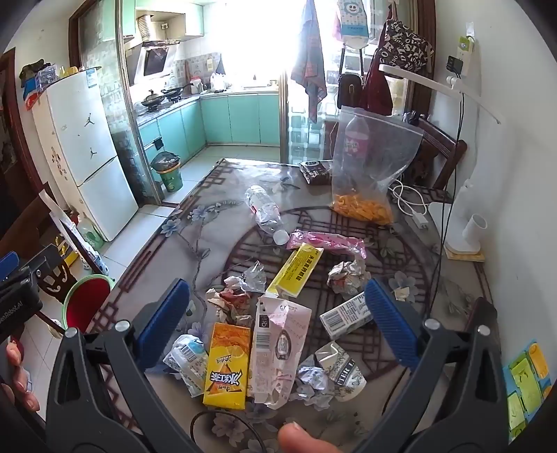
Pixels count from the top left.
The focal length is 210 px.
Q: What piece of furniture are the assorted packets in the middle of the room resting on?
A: The assorted packets are resting on a dark table.
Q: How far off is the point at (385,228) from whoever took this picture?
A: 49.8 cm
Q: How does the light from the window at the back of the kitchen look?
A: The window light is very bright and looks washed out.
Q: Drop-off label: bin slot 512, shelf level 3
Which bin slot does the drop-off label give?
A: The label gives bin slot 512.
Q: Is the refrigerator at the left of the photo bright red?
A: No, the refrigerator is white.
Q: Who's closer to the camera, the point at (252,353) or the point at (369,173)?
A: The point at (252,353)
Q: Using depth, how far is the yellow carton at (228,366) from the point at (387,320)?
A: 25.6 cm
